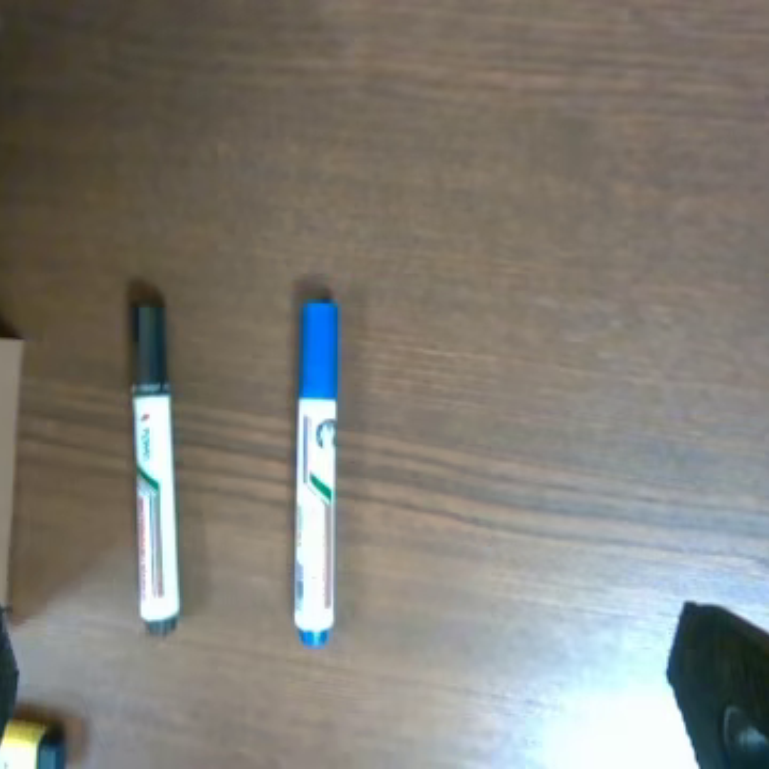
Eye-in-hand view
* **the blue marker located at (315, 562) left/right of gripper:** left
* **the blue marker located at (315, 562) forward distance from tips along the gripper's pointing direction (meters):** 0.151
